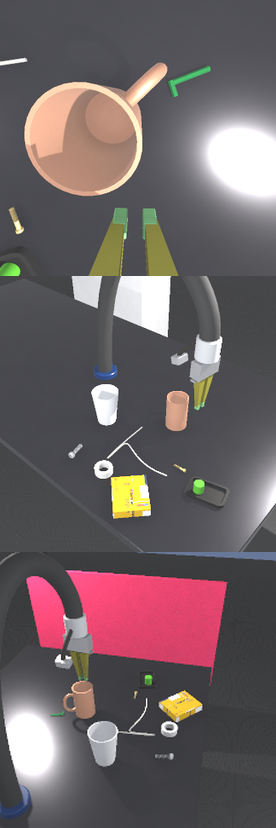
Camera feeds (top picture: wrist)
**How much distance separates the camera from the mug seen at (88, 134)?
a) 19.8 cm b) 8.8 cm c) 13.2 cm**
a) 19.8 cm

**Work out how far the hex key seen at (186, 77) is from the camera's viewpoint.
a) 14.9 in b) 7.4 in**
b) 7.4 in

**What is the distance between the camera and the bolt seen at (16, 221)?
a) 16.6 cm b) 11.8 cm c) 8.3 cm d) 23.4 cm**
d) 23.4 cm

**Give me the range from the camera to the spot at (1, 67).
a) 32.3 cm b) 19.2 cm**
b) 19.2 cm

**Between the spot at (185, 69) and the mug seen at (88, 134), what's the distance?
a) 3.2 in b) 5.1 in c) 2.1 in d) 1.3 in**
b) 5.1 in

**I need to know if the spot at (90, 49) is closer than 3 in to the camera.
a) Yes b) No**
b) No

